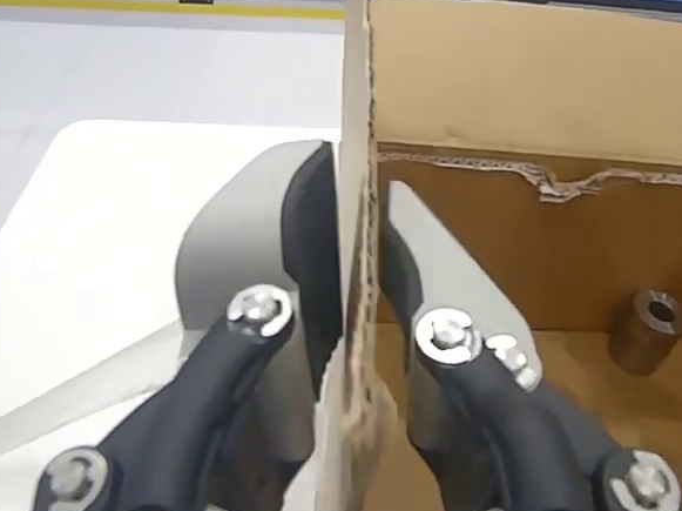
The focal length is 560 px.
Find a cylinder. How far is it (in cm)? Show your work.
Pixel: (653, 329)
Edges: (620, 365), (669, 295)
Apparent span = √((669 - 620)² + (365 - 295)²) = 85 px
Physical span ≈ 5.7 cm
Depth = focal length · physical span / apparent span = 560 · 5.7 / 85 = 37.6 cm
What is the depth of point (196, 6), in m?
2.281
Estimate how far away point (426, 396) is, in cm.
8.5
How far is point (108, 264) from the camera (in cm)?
44.3
